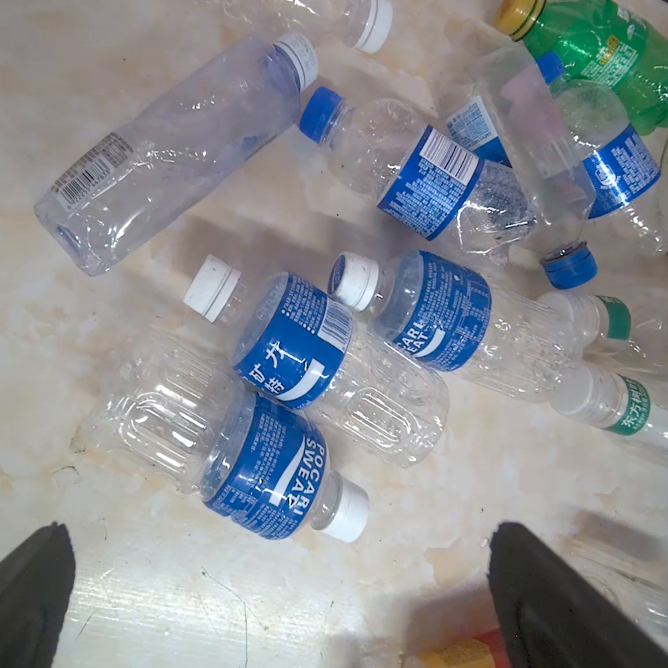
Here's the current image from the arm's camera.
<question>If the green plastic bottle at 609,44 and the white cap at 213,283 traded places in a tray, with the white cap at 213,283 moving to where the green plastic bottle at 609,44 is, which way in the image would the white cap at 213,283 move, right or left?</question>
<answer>right</answer>
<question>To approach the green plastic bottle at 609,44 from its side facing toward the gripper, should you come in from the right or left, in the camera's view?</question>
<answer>left</answer>
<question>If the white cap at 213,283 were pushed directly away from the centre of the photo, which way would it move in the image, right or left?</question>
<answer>left</answer>
